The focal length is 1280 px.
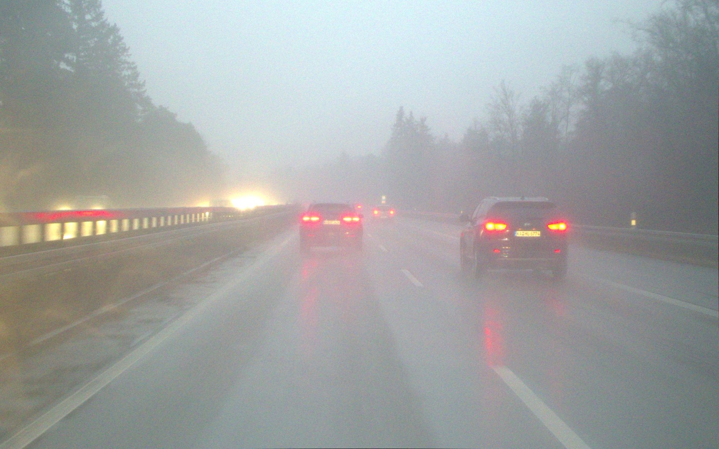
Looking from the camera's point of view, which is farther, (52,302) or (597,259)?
(597,259)

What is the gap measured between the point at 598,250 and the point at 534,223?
1305 mm

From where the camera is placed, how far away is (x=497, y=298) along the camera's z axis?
24.3 metres

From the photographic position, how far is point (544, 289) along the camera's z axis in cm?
2443

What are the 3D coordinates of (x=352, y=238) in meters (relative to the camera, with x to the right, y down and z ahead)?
(-0.12, 0.52, 36.50)

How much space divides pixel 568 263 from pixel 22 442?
56.0ft

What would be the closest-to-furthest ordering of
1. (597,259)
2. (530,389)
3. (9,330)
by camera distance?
1. (530,389)
2. (9,330)
3. (597,259)

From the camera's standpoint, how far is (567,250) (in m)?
24.4

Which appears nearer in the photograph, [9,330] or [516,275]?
[9,330]

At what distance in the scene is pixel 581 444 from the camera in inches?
322

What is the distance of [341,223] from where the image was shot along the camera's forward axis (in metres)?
36.6

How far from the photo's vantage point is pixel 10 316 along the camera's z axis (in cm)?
1361

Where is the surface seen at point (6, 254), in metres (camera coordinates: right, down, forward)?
(-4.38, 0.42, 16.02)

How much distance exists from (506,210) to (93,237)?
7876 mm

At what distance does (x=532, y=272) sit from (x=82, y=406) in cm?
1579

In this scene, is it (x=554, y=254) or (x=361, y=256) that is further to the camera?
(x=361, y=256)

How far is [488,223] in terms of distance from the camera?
961 inches

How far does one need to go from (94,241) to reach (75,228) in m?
1.42

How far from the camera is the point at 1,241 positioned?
624 inches

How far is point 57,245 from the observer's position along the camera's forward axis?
18487mm

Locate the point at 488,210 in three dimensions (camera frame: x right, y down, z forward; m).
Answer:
(2.50, -0.17, 24.44)

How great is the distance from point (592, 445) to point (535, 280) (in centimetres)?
1651

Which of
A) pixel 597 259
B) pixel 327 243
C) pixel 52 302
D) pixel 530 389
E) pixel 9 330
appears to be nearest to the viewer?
pixel 530 389
